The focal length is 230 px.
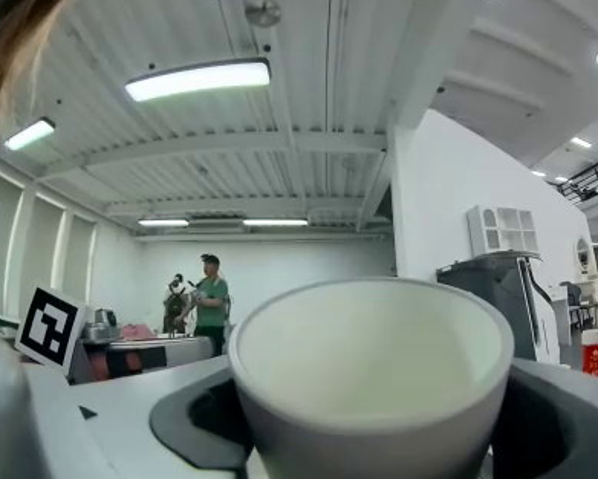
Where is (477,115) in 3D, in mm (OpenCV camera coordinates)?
(5436, -4133, 5374)

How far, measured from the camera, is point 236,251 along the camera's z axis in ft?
19.30

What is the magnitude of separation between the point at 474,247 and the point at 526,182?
1.88m

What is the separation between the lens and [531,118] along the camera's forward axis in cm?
474.7

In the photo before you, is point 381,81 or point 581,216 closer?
point 381,81

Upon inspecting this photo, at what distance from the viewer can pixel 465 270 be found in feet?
4.10

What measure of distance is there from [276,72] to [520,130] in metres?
8.94

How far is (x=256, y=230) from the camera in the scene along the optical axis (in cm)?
582.3

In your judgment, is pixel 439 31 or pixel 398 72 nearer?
pixel 439 31

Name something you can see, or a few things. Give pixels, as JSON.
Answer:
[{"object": "mug", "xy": [372, 410]}]

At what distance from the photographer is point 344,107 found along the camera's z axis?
2.23 metres

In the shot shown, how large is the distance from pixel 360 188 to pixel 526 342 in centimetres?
348.7

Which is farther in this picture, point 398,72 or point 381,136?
point 381,136

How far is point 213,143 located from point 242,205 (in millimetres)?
1920

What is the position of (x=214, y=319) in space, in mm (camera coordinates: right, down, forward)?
(-1137, 1024, 3063)

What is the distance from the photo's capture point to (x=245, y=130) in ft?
9.07

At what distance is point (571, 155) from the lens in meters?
4.41

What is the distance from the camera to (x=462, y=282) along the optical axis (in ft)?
4.24
